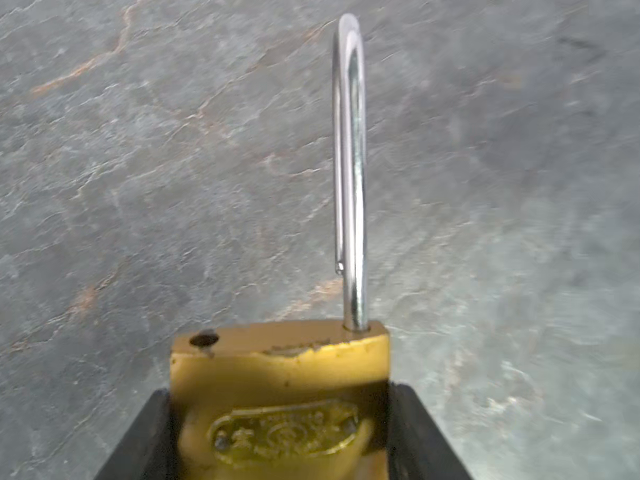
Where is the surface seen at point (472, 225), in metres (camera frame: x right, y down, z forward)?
(0.112, -0.012, 0.285)

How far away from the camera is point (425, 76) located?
1.032 ft

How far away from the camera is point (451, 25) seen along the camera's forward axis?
1.100 ft

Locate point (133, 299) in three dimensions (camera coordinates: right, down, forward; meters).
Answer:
(-0.126, 0.037, 0.229)

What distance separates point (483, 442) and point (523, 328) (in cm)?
7.6

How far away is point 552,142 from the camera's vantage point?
1.040 ft

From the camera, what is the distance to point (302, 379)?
0.090m

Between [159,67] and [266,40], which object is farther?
[266,40]

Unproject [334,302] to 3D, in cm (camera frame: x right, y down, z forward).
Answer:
(0.8, 3.9, 25.2)

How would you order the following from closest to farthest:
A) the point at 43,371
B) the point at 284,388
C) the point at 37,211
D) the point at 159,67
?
the point at 284,388, the point at 43,371, the point at 37,211, the point at 159,67

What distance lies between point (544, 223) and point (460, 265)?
0.077m

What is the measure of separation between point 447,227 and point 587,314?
0.352ft

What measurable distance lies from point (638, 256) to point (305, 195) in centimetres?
25.1

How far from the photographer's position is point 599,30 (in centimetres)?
36.1

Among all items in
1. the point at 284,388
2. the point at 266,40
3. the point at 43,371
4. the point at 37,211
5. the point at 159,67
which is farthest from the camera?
the point at 266,40

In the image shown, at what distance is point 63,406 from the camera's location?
0.679ft

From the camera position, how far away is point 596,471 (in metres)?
0.256

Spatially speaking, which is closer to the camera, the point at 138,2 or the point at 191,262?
the point at 191,262

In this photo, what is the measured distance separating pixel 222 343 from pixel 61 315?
0.195 meters

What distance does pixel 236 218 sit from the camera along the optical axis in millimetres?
255

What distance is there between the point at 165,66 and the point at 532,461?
369 millimetres

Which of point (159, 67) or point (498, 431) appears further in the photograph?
point (159, 67)

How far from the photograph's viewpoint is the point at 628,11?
374mm
